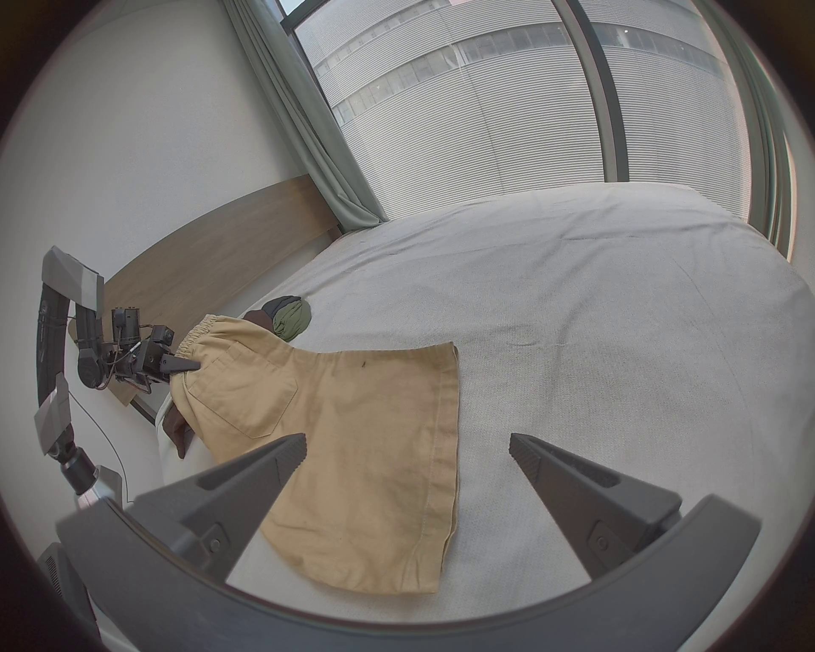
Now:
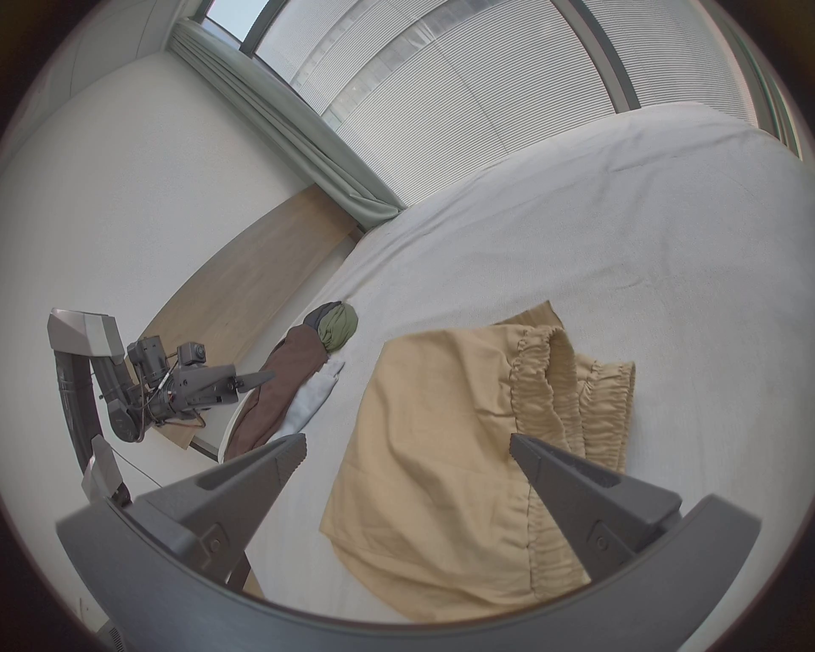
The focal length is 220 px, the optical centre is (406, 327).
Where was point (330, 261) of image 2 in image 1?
[302, 253]
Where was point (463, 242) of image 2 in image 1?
[417, 272]
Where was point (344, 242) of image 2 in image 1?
[321, 237]
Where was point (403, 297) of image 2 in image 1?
[353, 309]
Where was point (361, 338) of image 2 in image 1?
[309, 336]
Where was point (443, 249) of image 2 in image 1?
[400, 274]
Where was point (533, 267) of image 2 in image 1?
[459, 310]
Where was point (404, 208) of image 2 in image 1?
[385, 220]
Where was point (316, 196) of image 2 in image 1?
[306, 187]
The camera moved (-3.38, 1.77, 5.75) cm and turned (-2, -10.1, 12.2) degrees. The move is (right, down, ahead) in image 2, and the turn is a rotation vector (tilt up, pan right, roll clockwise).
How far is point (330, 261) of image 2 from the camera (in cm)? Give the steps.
Match in image 1: (302, 253)
Lens distortion: too large to triangulate
Depth ≈ 122.9 cm
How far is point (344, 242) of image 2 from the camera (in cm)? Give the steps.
Match in image 1: (321, 237)
Lens distortion: small
Corrected for the turn = (321, 237) rotated by (2, 10.1, -12.2) degrees = (345, 249)
Disparity in y = 249 - 242 = 7 px, too small to triangulate
Depth ≈ 132.1 cm
